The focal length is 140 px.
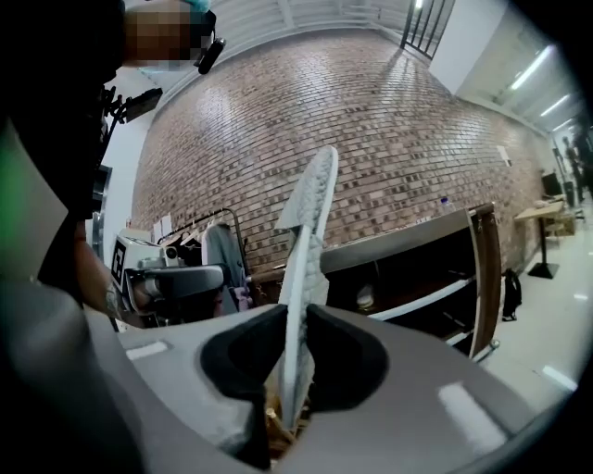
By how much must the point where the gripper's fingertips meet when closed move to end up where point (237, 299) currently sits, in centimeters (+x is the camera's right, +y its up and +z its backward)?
(-32.0, -28.8, -58.6)

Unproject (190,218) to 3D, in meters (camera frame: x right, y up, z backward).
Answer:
(-1.107, 0.186, -1.235)

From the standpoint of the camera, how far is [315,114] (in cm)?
105.3

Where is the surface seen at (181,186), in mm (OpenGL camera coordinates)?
(-1360, 588, -1306)

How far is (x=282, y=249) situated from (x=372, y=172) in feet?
2.956

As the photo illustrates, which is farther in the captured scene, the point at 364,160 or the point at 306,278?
the point at 364,160

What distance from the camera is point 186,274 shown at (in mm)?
124

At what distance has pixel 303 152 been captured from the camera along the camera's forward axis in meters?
1.048

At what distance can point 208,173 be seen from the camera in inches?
48.32

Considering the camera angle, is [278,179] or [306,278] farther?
[278,179]

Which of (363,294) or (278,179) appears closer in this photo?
(363,294)

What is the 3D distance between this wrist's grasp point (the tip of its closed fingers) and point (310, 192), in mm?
101

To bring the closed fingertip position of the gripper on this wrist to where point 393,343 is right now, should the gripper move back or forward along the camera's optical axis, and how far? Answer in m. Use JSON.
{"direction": "back", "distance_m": 0.061}

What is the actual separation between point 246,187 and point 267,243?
1.690 ft

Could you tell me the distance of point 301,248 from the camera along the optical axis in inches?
4.30

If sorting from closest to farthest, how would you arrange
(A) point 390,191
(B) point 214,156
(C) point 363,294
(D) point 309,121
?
1. (C) point 363,294
2. (A) point 390,191
3. (D) point 309,121
4. (B) point 214,156

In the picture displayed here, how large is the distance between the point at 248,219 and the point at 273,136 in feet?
2.622

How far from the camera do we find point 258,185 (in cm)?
109.9

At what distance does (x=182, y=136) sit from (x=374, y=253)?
8.644 feet

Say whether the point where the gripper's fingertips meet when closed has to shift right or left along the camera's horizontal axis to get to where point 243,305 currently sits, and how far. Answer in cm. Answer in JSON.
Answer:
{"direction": "left", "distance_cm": 29.3}

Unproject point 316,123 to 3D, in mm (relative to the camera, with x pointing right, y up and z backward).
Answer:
(166, 1012, -1044)

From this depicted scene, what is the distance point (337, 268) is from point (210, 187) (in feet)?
4.484

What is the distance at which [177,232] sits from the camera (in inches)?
40.72

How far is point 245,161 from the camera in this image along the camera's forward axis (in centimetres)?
114.6

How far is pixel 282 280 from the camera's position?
0.545 meters

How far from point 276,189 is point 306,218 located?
40.47 inches

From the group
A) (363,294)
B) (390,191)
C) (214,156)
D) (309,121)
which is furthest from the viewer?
(214,156)
